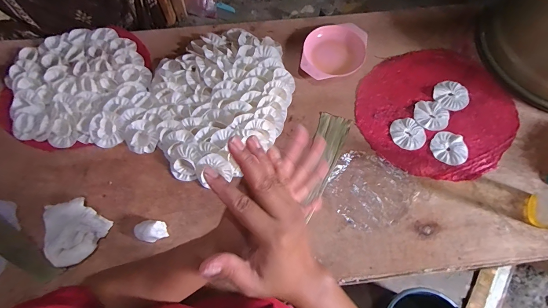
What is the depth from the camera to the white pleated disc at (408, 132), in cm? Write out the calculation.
Edges: (389, 134), (425, 134)
True size across the view ≈ 8.0 cm
Apparent size = 425 - 389 = 36 px
Focal length ≈ 300 px
Distance from the camera = focal length · true size / apparent size = 300 · 8.0 / 36 = 66.7 cm
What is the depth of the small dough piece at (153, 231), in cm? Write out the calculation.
Edges: (133, 231), (167, 231)
True size across the view ≈ 6.4 cm
Apparent size = 167 - 133 = 34 px
Distance from the camera = focal length · true size / apparent size = 300 · 6.4 / 34 = 56.5 cm
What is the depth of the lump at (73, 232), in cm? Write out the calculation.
Edges: (44, 224), (113, 224)
True size across the view ≈ 12.5 cm
Apparent size = 113 - 44 = 69 px
Distance from the camera = focal length · true size / apparent size = 300 · 12.5 / 69 = 54.3 cm
